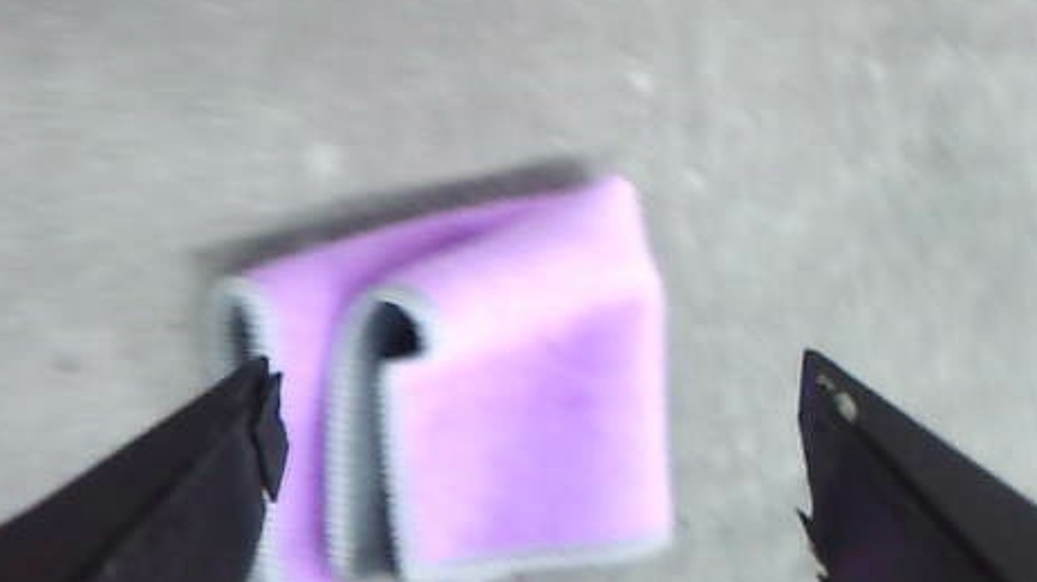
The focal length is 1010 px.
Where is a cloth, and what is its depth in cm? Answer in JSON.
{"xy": [444, 325], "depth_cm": 26.6}
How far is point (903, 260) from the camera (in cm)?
43.9
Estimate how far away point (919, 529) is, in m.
0.091
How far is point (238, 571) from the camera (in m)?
0.108
